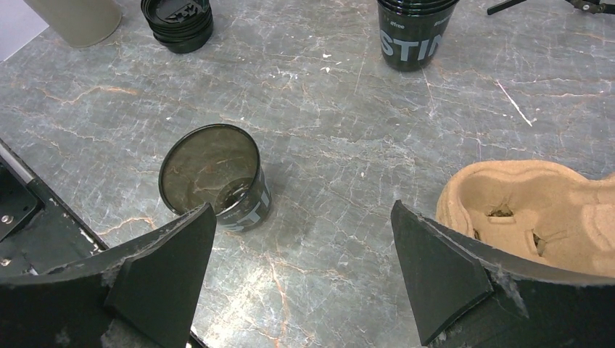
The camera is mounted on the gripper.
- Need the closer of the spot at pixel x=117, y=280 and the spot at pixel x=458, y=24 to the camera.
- The spot at pixel x=117, y=280
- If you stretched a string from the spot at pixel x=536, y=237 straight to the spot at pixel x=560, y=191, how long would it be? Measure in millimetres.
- 41 millimetres
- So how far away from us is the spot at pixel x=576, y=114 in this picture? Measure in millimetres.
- 330 millimetres
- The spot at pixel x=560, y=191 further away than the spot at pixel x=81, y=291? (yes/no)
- Yes
